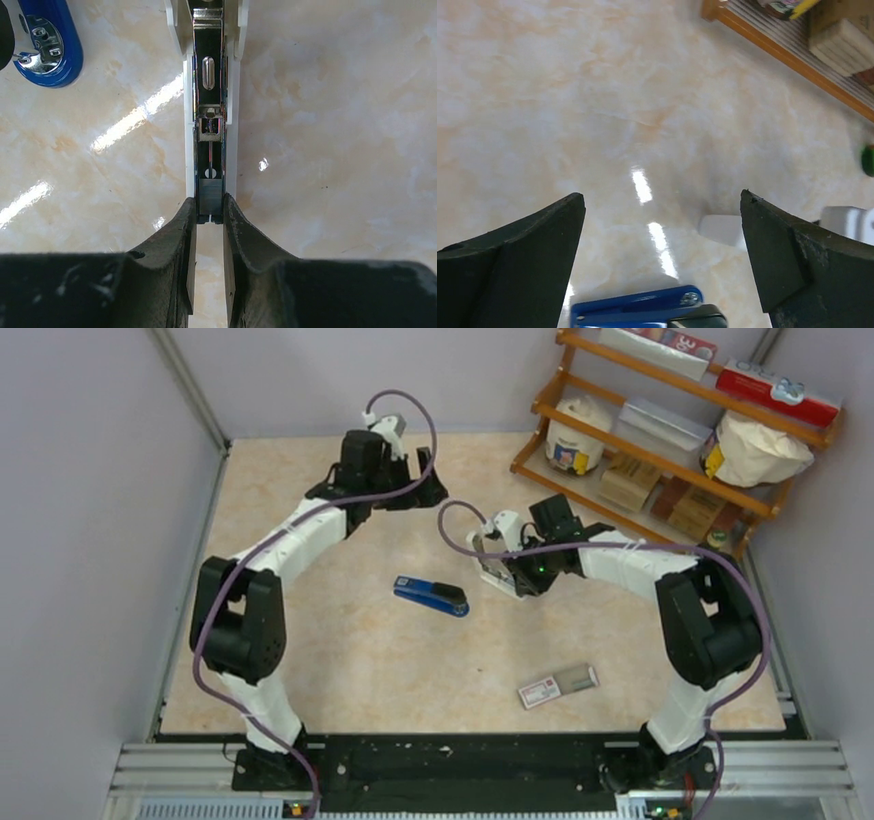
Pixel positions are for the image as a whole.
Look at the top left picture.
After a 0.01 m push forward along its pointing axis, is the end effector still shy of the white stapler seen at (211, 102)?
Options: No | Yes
Yes
